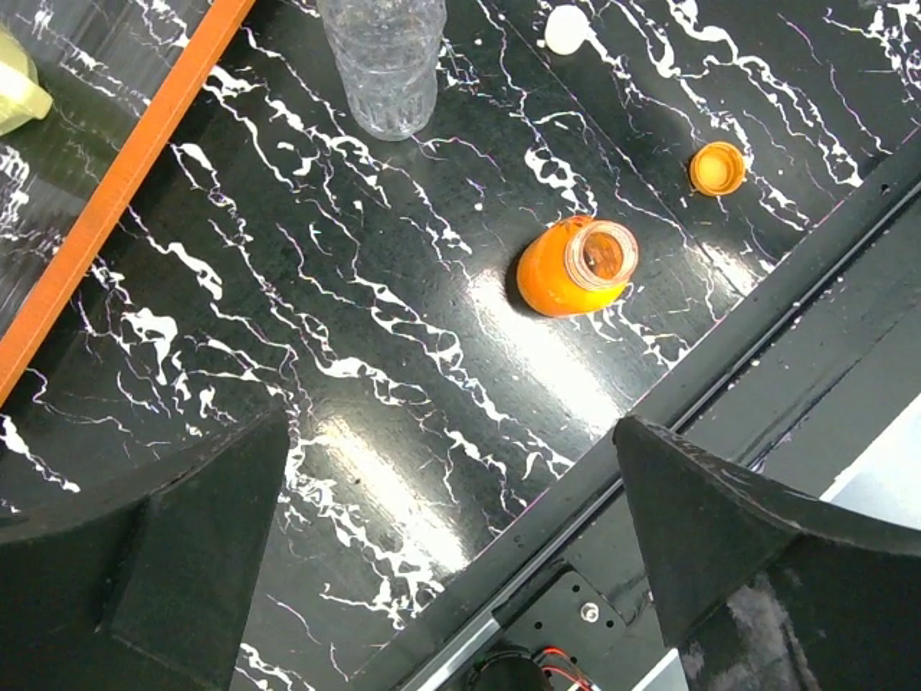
Ignoring perspective, the bigger of the orange cap at (717,166) and the orange bottle is the orange bottle.
Left/right direction to push the orange bottle to the orange cap at (717,166): right.
